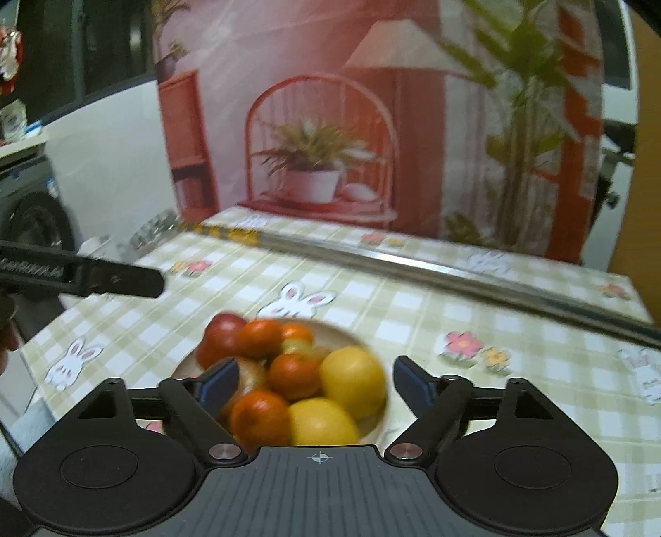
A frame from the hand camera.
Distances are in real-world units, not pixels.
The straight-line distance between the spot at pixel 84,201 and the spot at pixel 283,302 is 144.5 centimetres.
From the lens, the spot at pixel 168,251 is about 56.3 centimetres away.
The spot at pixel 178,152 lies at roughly 86.0 centimetres from the camera.
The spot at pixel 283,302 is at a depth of 39.9 centimetres.
